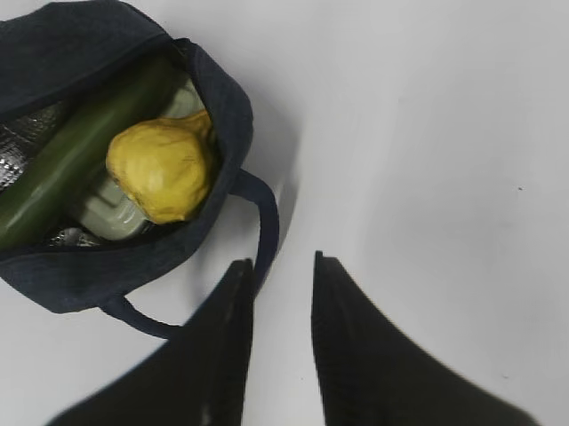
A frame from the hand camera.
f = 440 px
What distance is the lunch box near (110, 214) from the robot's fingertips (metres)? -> The gap is 0.234 metres.
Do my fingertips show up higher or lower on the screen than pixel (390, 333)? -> In the picture, the fingertips appear higher than pixel (390, 333).
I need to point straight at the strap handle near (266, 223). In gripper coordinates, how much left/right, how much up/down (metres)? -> To line the gripper up with the strap handle near (266, 223) in its own frame, it should move 0.009 metres to the left and 0.083 metres down.
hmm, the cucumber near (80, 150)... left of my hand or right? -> I'm going with left.
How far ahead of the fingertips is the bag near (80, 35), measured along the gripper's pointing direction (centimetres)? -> Close to 20.0 centimetres.
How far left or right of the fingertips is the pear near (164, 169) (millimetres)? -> 66 millimetres to the left to line up with the pear near (164, 169).
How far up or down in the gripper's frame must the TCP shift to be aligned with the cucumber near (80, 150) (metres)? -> The gripper's vertical error to the cucumber near (80, 150), expressed in its own frame, is 0.021 metres down.
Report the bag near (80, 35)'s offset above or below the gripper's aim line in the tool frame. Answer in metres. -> In gripper coordinates, the vertical correction needed to align with the bag near (80, 35) is 0.051 metres up.
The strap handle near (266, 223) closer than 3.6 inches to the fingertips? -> Nope
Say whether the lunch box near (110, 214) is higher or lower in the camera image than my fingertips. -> The lunch box near (110, 214) is higher in the camera image.
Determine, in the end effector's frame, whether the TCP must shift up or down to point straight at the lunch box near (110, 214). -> In the gripper frame, pointing straight at the lunch box near (110, 214) requires the gripper to move down.
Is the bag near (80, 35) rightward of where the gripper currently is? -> Nope
